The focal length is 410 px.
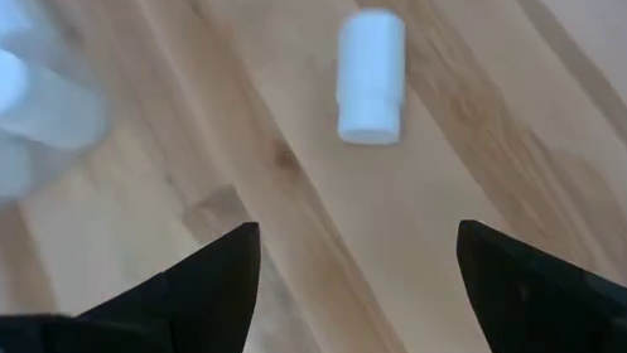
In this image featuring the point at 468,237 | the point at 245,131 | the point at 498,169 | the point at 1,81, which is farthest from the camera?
the point at 245,131

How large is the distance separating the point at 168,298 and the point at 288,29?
0.24m

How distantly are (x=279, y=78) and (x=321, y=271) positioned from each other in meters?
0.13

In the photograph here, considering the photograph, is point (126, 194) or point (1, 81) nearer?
point (1, 81)

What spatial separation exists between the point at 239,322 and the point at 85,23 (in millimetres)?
292

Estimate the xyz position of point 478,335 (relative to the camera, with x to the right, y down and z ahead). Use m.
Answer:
(0.094, 0.091, 0.231)

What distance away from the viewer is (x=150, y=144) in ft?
0.89

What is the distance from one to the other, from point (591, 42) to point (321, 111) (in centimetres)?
18.0

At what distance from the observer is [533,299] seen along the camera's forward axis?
0.07 meters

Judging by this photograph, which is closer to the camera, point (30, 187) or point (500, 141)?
point (500, 141)

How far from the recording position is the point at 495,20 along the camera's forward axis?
263 mm

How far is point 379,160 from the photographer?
25.5cm

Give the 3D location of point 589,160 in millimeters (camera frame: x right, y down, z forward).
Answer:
(168, -10, 241)

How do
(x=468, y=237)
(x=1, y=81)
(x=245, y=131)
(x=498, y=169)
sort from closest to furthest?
(x=468, y=237) → (x=1, y=81) → (x=498, y=169) → (x=245, y=131)

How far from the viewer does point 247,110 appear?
270mm

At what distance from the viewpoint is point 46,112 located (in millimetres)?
225

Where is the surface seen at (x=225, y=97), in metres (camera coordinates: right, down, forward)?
(-0.059, -0.053, 0.273)

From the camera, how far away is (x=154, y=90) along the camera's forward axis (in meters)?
0.28

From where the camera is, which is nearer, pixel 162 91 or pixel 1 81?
pixel 1 81

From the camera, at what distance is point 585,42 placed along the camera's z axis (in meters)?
0.25

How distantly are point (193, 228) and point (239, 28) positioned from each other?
0.14 m

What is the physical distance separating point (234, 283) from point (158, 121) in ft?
0.72

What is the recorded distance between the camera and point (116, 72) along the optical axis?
285 mm
